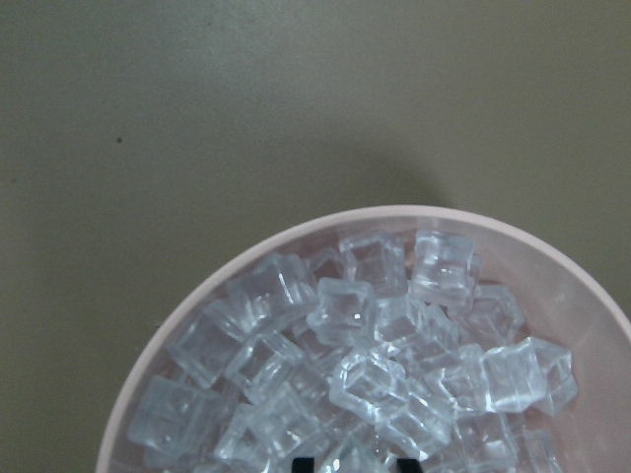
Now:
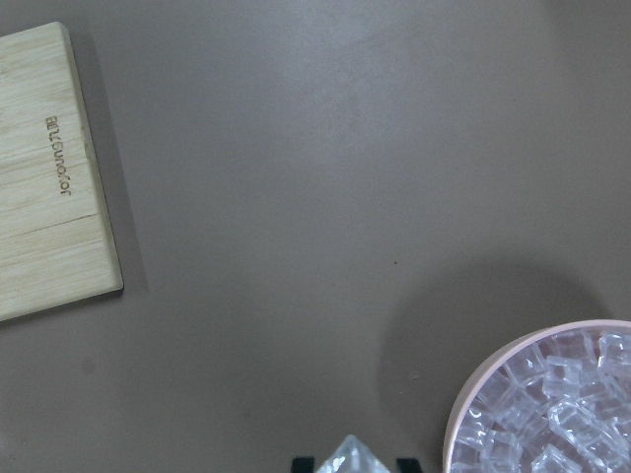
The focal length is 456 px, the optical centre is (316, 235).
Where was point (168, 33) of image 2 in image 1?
out of view
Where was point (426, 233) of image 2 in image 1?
[168, 91]
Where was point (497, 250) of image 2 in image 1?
[285, 119]
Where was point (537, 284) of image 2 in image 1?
[347, 170]
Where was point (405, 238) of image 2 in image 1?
[133, 101]
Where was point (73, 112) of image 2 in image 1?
out of view
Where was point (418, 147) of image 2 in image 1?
out of view
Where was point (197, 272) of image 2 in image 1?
out of view
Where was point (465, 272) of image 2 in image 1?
[235, 155]
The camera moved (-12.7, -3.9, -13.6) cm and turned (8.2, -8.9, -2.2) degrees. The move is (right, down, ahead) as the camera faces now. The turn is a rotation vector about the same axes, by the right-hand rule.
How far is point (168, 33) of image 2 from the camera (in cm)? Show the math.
Match in image 1: out of view, so can't triangulate
Estimated depth ≈ 40.8 cm
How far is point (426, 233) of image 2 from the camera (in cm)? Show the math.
Match in image 1: (168, 91)
Lens distortion: small
Without the rotation = (168, 91) rotated by (-8.2, 8.9, 2.2) degrees = (251, 160)
Parallax in x = 251 − 426 = -175 px
Pixels from centre = 251 − 316 = -65 px
Depth = (focal length × move right − pixels from centre × move ahead) / parallax = (456 × (-12.7) − (-65) × (-13.6)) / (-175) = (-5791.2 − 884) / (-175) = -6675.2 / (-175) = 38.1 cm
